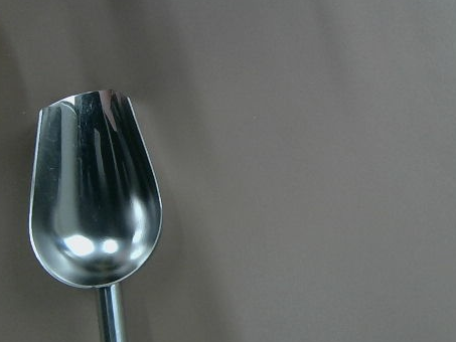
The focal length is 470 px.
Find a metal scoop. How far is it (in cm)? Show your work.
Pixel: (95, 210)
Edges: (31, 243), (155, 243)
Size in pixels = 155 - 31 = 124 px
Physical size ~ 9.1 cm
Distance = focal length * physical size / size in pixels = 470 * 9.1 / 124 = 34.5 cm
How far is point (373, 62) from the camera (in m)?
0.368
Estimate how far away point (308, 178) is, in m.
0.372
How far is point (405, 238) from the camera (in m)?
0.372
